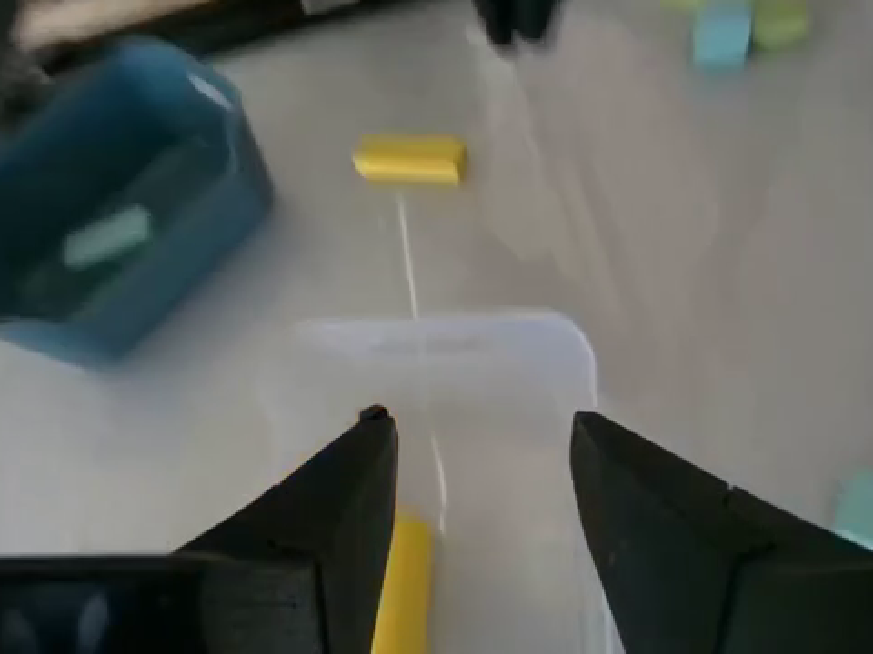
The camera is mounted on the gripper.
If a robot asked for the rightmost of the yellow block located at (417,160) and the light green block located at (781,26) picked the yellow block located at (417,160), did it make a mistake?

Yes.

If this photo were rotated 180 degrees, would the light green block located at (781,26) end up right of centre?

No.

